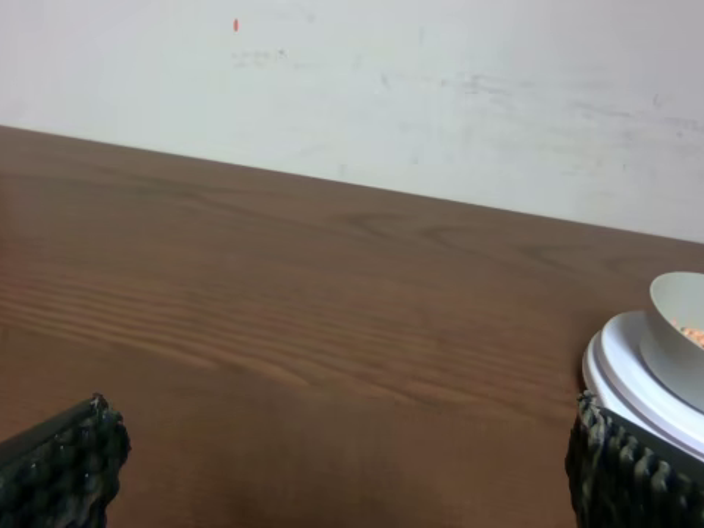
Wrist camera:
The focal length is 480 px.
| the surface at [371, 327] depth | 0.380 meters |
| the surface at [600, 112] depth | 0.547 meters |
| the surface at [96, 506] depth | 0.090 meters |
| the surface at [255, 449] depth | 0.274 meters |
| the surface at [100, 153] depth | 0.595 meters |
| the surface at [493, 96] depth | 0.551 meters |
